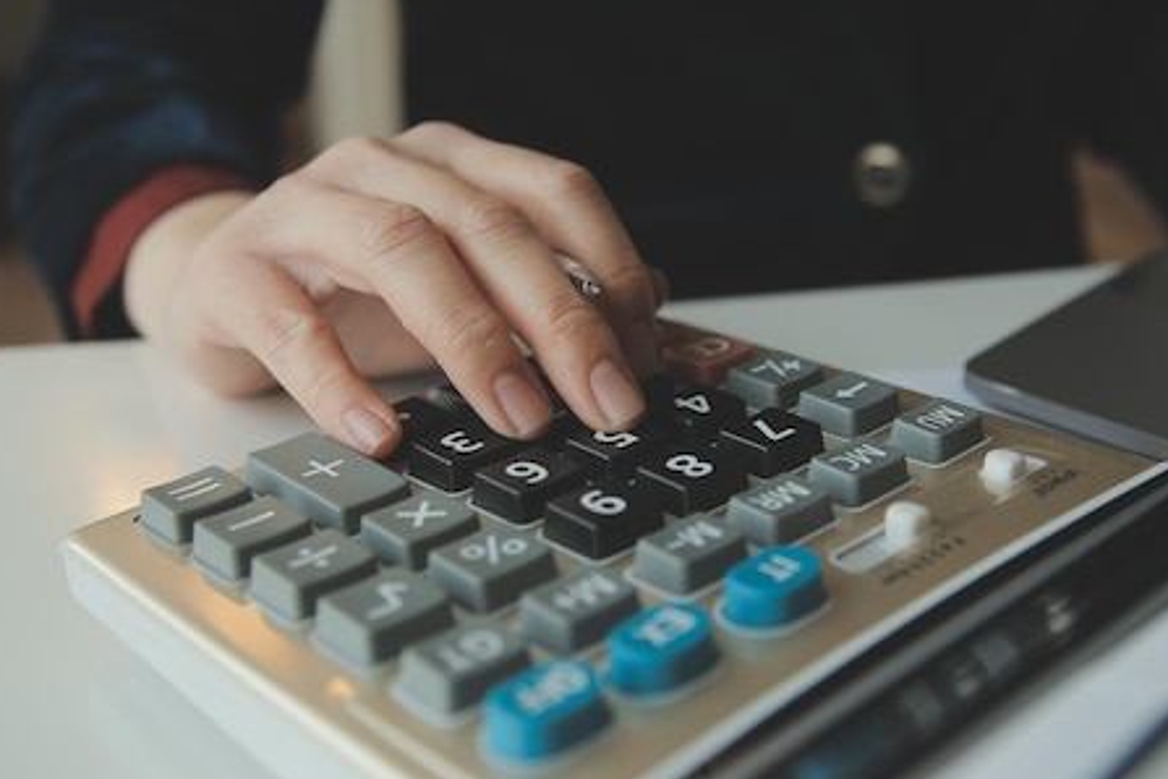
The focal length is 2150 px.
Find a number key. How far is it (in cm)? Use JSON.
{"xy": [602, 518], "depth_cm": 31.1}
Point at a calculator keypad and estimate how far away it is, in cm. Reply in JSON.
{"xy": [602, 552], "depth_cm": 30.9}
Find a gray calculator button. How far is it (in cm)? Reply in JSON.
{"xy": [325, 479], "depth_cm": 32.9}
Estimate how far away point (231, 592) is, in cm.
30.9
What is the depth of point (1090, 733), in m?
0.251
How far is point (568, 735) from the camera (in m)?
0.268
